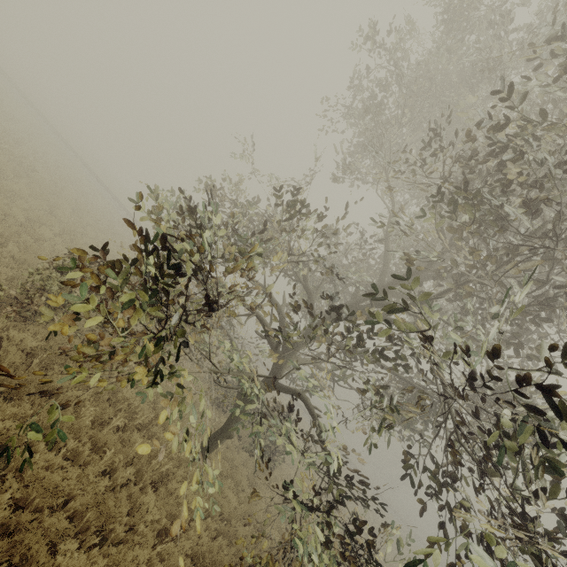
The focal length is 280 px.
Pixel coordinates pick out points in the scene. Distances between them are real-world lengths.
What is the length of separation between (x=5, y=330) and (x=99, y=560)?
18.2 feet

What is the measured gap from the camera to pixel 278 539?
30.7 ft

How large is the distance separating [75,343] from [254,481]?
9025 mm

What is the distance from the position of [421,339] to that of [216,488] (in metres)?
3.90

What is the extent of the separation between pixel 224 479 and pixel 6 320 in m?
8.24

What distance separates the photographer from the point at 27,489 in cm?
473

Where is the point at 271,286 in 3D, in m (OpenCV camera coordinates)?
(-0.20, 0.05, 4.86)

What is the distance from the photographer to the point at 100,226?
768 inches

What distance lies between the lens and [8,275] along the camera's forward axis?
26.7 ft

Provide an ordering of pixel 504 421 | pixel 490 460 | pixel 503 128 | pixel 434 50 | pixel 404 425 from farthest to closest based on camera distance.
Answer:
pixel 434 50
pixel 404 425
pixel 503 128
pixel 490 460
pixel 504 421

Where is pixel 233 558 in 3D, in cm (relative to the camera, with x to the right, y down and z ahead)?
(-131, 720, 742)

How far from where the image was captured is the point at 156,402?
9852 millimetres

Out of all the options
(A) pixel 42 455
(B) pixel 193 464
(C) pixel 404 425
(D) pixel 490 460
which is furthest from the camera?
(C) pixel 404 425

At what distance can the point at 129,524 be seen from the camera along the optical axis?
6051 millimetres

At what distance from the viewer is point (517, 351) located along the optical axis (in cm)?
584

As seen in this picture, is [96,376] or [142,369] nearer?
[142,369]

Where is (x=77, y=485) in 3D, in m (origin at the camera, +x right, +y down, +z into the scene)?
(-4.04, 3.95, 5.56)

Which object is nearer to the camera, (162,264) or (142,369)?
(162,264)

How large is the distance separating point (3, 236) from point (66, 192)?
429 inches

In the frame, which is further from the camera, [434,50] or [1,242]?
[434,50]

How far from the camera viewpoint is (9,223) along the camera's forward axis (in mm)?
10062

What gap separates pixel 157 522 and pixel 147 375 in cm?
531
